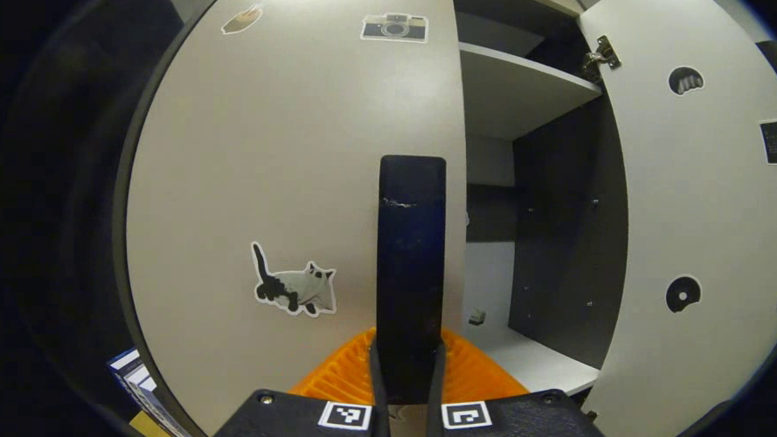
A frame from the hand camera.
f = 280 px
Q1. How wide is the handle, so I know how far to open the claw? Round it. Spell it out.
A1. Three centimetres

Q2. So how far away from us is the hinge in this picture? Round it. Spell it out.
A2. Twenty-five centimetres

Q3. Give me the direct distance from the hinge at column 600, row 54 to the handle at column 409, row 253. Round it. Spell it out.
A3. Thirty-eight centimetres

